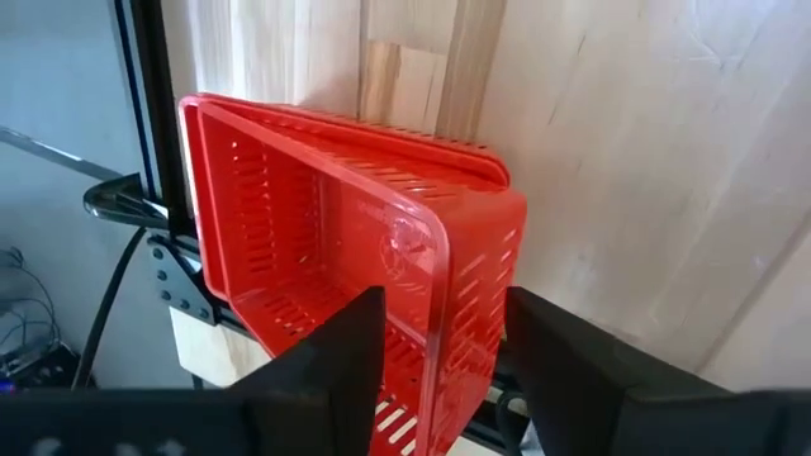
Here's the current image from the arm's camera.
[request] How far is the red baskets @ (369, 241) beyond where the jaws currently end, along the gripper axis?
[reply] 13.3 centimeters
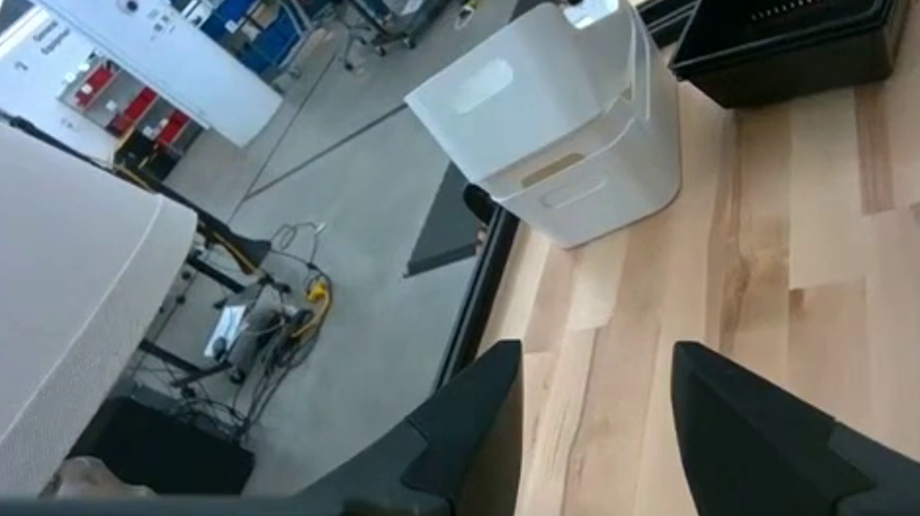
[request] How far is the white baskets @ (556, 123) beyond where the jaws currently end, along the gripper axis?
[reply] 35.1 centimeters
